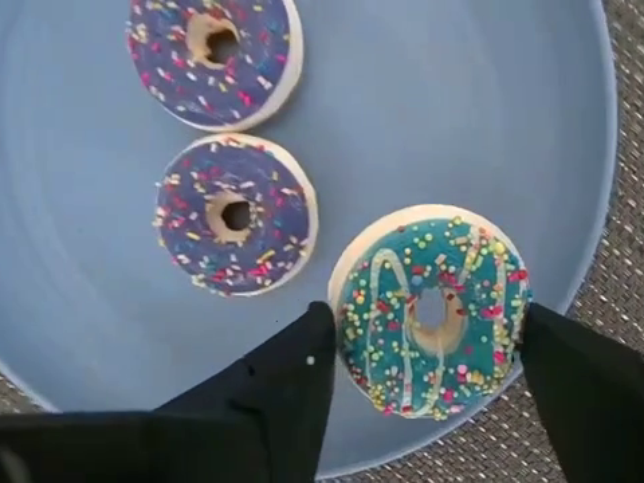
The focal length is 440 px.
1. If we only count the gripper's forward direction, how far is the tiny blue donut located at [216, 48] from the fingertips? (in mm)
46 mm
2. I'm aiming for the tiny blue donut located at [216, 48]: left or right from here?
Left
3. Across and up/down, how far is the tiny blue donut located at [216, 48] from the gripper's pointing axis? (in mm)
Left by 61 mm; up by 65 mm
